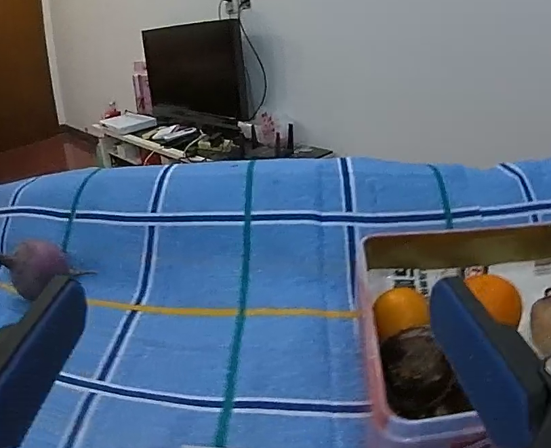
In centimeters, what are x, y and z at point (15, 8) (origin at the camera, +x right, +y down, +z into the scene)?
(-270.3, -214.2, 324.7)

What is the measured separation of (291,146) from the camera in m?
1.568

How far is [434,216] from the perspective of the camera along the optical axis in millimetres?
307

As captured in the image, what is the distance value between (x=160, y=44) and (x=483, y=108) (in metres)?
1.607

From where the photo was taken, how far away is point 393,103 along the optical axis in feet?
4.516

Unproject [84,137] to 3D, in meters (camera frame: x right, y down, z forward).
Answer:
(-1.884, -0.813, 3.718)

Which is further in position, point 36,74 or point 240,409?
point 36,74

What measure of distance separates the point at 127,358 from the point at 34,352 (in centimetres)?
17.7

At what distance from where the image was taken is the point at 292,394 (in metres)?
0.216

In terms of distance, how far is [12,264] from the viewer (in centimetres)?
26.7

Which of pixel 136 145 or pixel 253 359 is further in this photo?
pixel 136 145

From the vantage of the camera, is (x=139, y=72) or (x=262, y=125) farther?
(x=139, y=72)

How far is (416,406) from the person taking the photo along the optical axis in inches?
7.21

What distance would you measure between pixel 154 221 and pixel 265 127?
1.368 metres

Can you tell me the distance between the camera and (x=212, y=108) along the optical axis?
6.134 feet

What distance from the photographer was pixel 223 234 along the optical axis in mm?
321

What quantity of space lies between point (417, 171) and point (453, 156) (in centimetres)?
108.9
